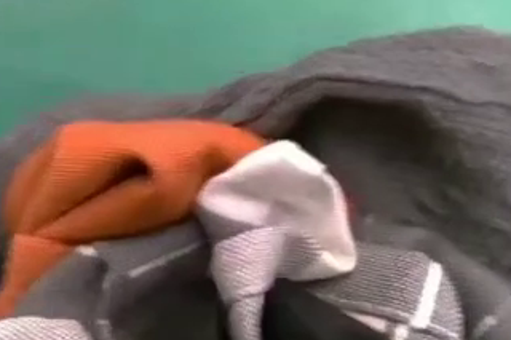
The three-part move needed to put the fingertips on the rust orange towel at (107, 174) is 28 mm left, 28 mm up and 3 mm back.
